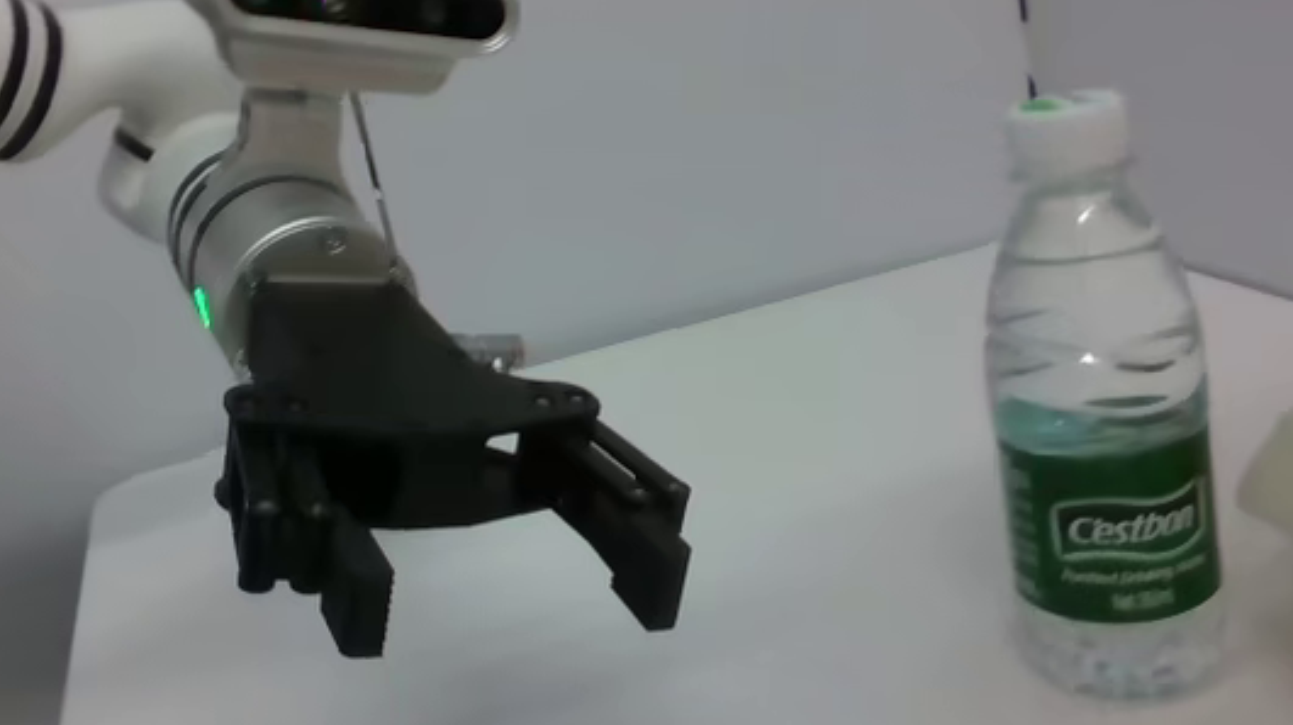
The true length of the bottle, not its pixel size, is 17.9 centimetres.
